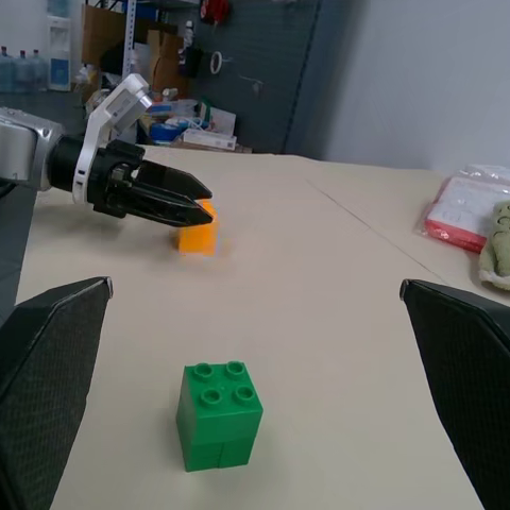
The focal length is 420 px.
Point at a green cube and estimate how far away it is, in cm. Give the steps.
Location: (219, 414)
Edge pixels: (215, 364), (222, 466)
Size in pixels = √((222 - 215)² + (466 - 364)²) = 102 px
Real size ≈ 4.7 cm
Distance from the camera = focal length × real size / size in pixels = 420 × 4.7 / 102 = 19.4 cm
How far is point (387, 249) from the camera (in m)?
0.47
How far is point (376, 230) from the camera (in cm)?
52.4
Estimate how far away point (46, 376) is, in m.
0.07
